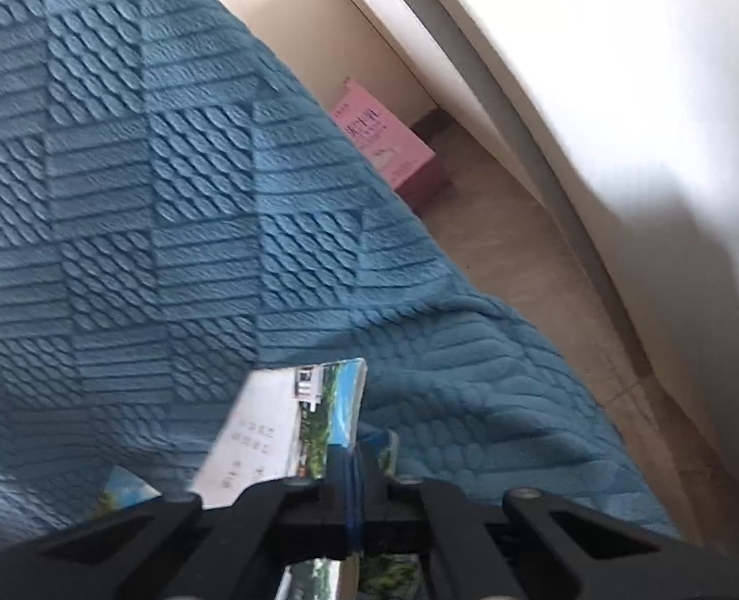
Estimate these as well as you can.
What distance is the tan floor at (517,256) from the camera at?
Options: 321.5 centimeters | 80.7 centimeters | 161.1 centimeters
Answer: 80.7 centimeters
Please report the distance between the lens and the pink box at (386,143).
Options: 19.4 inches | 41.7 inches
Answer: 41.7 inches
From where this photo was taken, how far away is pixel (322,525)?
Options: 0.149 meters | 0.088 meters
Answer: 0.088 meters
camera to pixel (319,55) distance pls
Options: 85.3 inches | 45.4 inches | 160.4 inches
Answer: 45.4 inches
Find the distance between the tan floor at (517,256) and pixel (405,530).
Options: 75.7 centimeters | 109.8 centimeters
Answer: 75.7 centimeters
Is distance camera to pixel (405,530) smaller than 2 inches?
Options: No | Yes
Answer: No
